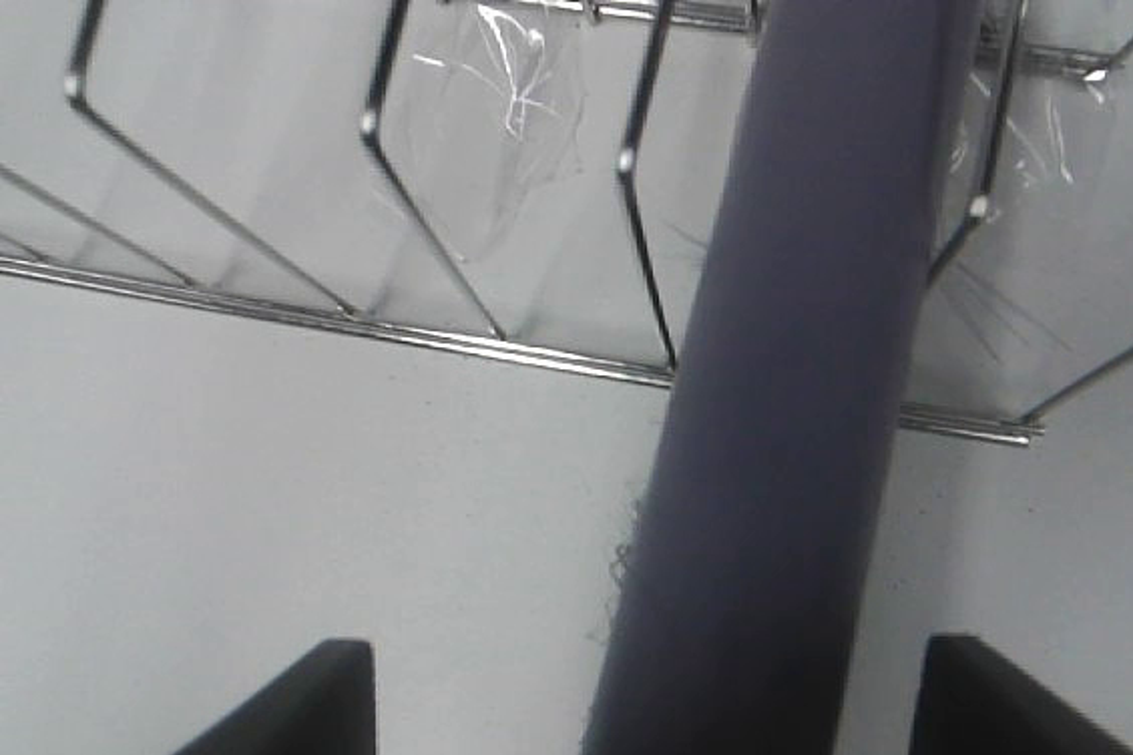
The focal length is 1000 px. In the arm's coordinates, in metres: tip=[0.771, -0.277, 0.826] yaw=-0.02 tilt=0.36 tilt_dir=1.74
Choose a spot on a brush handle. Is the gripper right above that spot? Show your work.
Brush handle: at (784, 505)
Spot straight below the gripper: (645, 708)
Offset right in the image ≈ 0.016 m
Offset up in the image ≈ 0.025 m
Image right, in the arm's axes = (cos(yaw), sin(yaw)) = (cos(-0.02), sin(-0.02)) = (1.000, -0.020)
Image up, in the arm's axes = (-sin(yaw), cos(yaw)) = (0.020, 1.000)
Move = offset right × image right + offset up × image up = 0.016 × (1.000, -0.020) + 0.025 × (0.020, 1.000) = (0.017, 0.025) m
Target = tip + move = (0.771, -0.277) + (0.017, 0.025) = (0.788, -0.252) m
Length of the move = √(0.017² + 0.025²) = 0.030 m
Lined up (within 0.02 m)? 0.030 ≥ 0.02, so no
